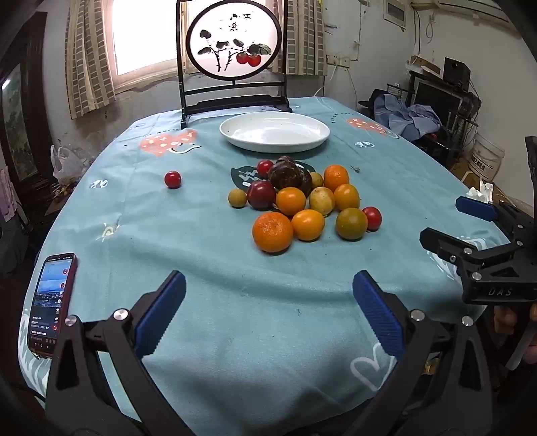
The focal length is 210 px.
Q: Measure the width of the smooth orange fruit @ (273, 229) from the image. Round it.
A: Approx. 0.04 meters
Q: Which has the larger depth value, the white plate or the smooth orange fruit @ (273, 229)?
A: The white plate
